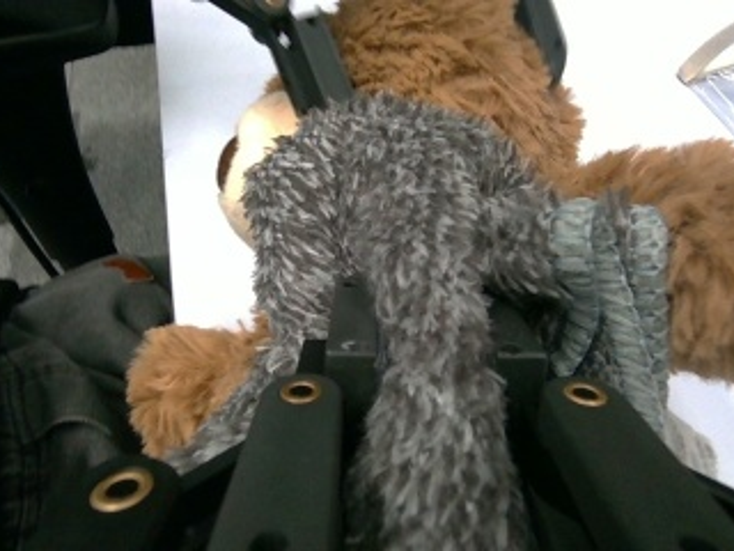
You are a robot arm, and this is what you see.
Farther one, the surface at <512, 83> or the grey garment located at <418, 230>? Answer in a sentence.
Answer:
The surface at <512, 83> is the farther one.
Farther one, the surface at <102, 184> or the surface at <634, 412>? Answer in a sentence.
Answer:
The surface at <102, 184> is the farther one.
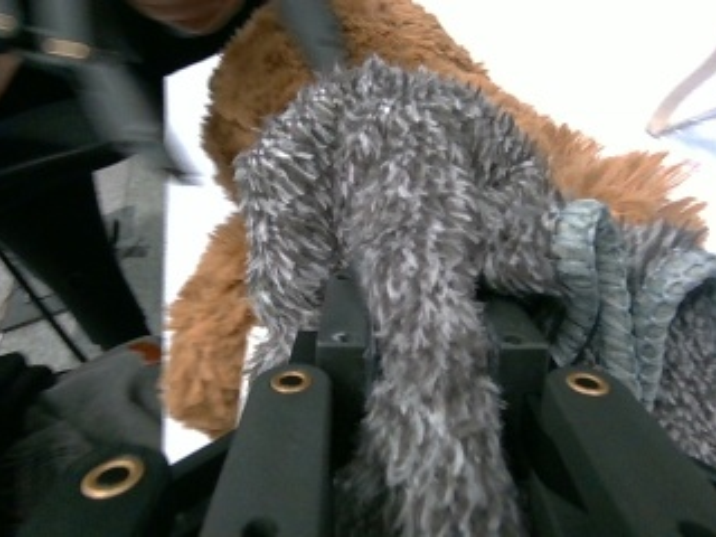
Farther one, the surface at <448, 305> or the surface at <66, 144>? Answer in a sentence.
Answer:
The surface at <66, 144> is the farther one.
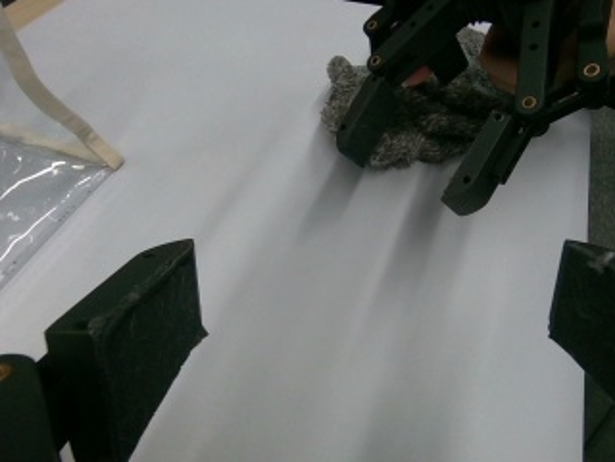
Farther one, the surface at <450, 185> or the surface at <262, 114>? Answer in a sentence.
Answer:
The surface at <262, 114> is the farther one.
